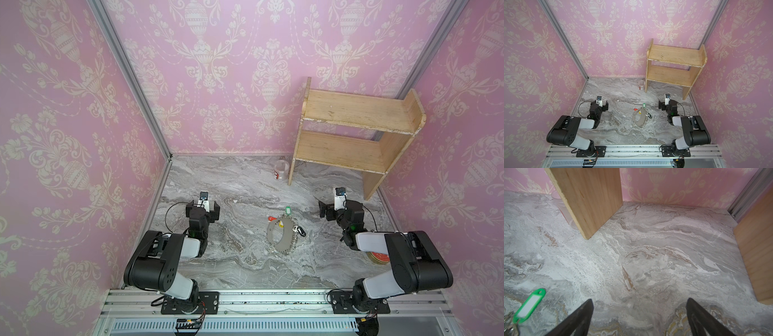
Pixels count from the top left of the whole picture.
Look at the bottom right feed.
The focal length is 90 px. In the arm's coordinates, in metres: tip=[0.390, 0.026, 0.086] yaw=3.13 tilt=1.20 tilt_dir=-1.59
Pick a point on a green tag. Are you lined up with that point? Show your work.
Green tag: pixel (528, 306)
Going straight down, the gripper lands at: (637, 317)
Error right in the picture ~ -0.179 m
Error up in the picture ~ 0.014 m
Picture right, in the arm's axes = (cos(yaw), sin(yaw)) = (cos(3.13), sin(3.13)) = (-1.000, 0.012)
Picture up, in the arm's axes = (-sin(yaw), cos(yaw)) = (-0.012, -1.000)
Move = error right * picture right + error up * picture up = -0.179 * (-1.000, 0.012) + 0.014 * (-0.012, -1.000) = (0.179, -0.016) m
Target = tip + move = (0.390, 0.026) + (0.179, -0.016) = (0.569, 0.010) m
Length of the move = sqrt(0.179**2 + (-0.016)**2) = 0.180 m
Lined up (within 0.02 m)? 0.180 >= 0.02, so no
